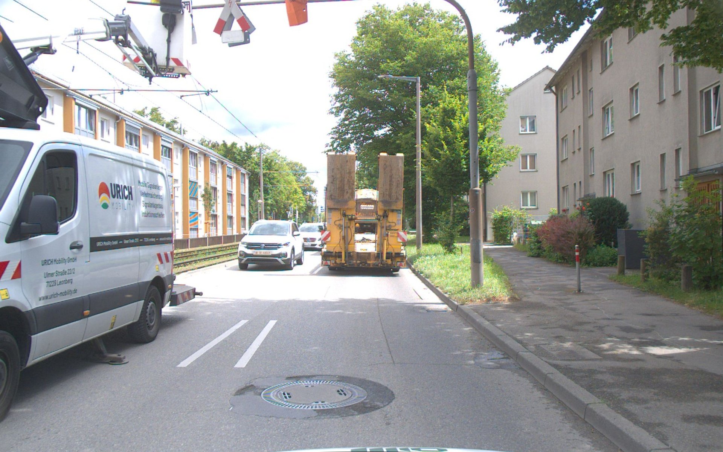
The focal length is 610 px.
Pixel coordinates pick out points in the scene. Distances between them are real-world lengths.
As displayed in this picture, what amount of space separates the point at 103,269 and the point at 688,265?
950 cm

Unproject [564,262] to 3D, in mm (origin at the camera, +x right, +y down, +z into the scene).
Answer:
(6678, 1286, 20570)

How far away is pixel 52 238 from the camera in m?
5.15

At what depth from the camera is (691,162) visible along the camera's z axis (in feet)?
55.2

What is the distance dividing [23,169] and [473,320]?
6795 mm

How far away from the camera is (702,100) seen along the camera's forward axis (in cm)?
1662

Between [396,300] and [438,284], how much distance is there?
217 centimetres

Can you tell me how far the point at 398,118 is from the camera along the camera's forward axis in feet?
141

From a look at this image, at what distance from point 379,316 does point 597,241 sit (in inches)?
413

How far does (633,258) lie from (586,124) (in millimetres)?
13290

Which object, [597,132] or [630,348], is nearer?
[630,348]

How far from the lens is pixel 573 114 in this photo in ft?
102

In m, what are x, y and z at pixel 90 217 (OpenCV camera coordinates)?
(-2.67, -0.04, 5.86)

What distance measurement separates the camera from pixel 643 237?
1177cm

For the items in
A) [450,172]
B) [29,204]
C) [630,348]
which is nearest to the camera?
[29,204]

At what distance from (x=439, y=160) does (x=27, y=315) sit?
18.7m

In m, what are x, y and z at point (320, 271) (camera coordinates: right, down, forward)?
(-1.50, 1.49, 19.40)

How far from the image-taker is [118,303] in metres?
6.48

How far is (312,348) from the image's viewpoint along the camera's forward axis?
7.45 m

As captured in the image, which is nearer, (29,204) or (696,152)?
(29,204)

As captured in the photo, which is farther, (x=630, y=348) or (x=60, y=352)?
(x=630, y=348)

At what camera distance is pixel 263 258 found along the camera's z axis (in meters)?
19.3

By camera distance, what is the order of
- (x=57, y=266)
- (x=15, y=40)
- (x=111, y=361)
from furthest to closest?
(x=111, y=361) → (x=15, y=40) → (x=57, y=266)
